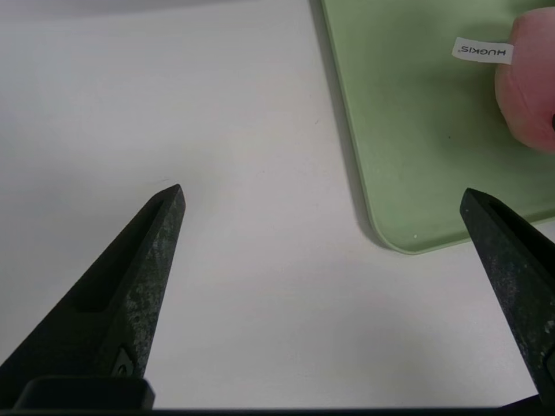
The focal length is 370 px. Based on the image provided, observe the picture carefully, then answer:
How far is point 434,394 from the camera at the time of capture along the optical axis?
286 mm

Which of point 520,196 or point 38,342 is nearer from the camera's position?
point 38,342

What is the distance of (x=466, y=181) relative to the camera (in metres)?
0.301

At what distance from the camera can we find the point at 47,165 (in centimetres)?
26.5

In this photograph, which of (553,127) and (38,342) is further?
(553,127)

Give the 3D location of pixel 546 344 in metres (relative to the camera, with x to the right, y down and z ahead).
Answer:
(0.058, 0.030, 0.077)

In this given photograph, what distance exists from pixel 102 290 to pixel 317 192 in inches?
8.68

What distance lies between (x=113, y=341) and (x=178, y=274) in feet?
0.668

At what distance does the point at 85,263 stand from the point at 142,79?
13.9 centimetres

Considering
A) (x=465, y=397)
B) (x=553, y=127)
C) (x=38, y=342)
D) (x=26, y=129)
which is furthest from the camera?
(x=465, y=397)

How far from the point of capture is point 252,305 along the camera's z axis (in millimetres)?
275

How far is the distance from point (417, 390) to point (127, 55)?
337 mm

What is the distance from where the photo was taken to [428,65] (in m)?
0.305

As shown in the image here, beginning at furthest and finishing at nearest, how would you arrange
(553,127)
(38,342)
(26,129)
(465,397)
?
(465,397), (26,129), (553,127), (38,342)

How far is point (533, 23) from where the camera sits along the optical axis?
25.6 centimetres

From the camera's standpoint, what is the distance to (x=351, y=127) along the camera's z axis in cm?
28.7

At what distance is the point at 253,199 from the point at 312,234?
52 millimetres

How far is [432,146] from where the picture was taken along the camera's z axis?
299mm

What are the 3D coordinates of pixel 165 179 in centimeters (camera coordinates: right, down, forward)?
(-8.1, -2.1, 27.3)

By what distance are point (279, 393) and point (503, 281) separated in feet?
0.723

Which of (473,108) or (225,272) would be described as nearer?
(225,272)

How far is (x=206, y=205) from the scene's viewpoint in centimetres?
27.6

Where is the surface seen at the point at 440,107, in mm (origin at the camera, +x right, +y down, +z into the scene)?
(135, -83, 303)
